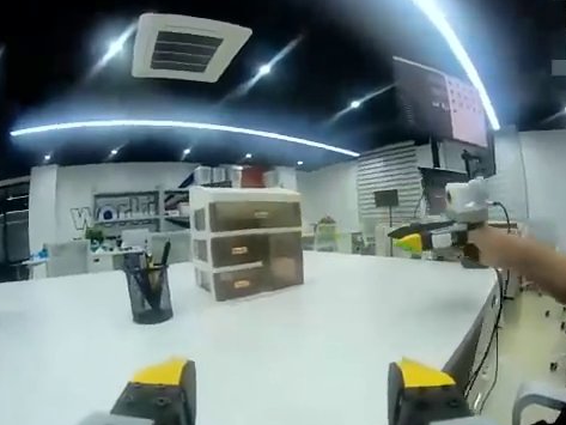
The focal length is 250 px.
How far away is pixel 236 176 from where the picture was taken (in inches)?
227.65

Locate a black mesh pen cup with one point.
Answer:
(151, 296)

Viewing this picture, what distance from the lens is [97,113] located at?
2.813m

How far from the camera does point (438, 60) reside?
2288mm

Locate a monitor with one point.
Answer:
[440,96]

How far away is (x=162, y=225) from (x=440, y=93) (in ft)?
16.592

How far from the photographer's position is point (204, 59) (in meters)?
1.964

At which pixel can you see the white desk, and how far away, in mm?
(287, 348), 280 mm

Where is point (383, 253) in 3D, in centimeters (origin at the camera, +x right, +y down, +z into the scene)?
(206.8, 80.5, 485.9)

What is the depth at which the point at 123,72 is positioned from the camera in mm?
2228

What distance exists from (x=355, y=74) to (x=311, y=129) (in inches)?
71.64

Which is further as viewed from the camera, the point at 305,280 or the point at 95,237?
the point at 95,237

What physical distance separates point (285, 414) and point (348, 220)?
5874 millimetres

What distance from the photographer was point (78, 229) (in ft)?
12.738

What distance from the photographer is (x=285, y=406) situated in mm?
167

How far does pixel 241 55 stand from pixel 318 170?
4.262 metres

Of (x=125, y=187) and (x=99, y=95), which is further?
(x=125, y=187)

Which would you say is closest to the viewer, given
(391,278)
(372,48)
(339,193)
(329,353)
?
(329,353)

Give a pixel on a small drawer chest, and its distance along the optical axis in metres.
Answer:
[244, 242], 0.510 metres

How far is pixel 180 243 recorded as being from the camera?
2111mm

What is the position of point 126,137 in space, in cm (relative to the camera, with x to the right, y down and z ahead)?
(-290.0, -148.6, 390.6)
